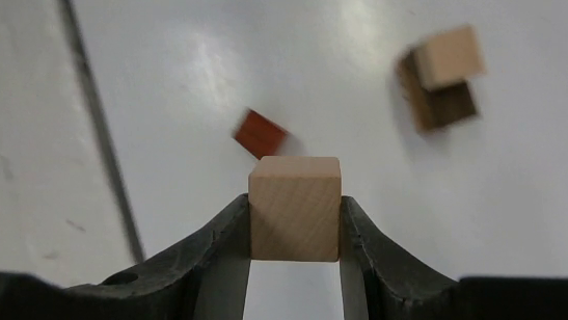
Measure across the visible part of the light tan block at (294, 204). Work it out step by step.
Real span: about 3.7 cm
Edges: (294, 156), (294, 261)
Span in pixels = 261 - 156 = 105 px
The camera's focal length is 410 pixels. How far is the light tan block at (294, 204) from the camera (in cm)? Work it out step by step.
Depth = focal length * real span / span in pixels = 410 * 3.7 / 105 = 14.4 cm
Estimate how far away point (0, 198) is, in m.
0.36
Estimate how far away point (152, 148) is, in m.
0.36
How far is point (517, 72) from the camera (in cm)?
33.8
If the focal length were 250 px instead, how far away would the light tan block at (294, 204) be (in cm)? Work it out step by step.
Depth = focal length * real span / span in pixels = 250 * 3.7 / 105 = 8.8 cm
